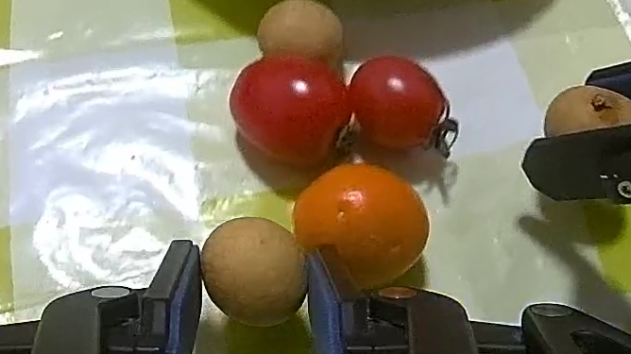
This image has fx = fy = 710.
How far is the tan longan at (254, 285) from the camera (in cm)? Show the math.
Real span: about 2.4 cm
Endpoints: (248, 217), (259, 327)
Apparent span = sqrt((259 - 248)^2 + (327 - 217)^2) = 111 px
Distance = focal length * real span / apparent span = 710 * 2.4 / 111 = 15.4 cm
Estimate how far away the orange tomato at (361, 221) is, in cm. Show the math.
Real span: about 3.3 cm
Endpoints: (314, 181), (413, 266)
Apparent span = sqrt((413 - 314)^2 + (266 - 181)^2) = 130 px
Distance = focal length * real span / apparent span = 710 * 3.3 / 130 = 18.0 cm
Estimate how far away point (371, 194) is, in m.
0.17
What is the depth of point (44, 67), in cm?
22.4
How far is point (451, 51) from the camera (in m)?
0.23
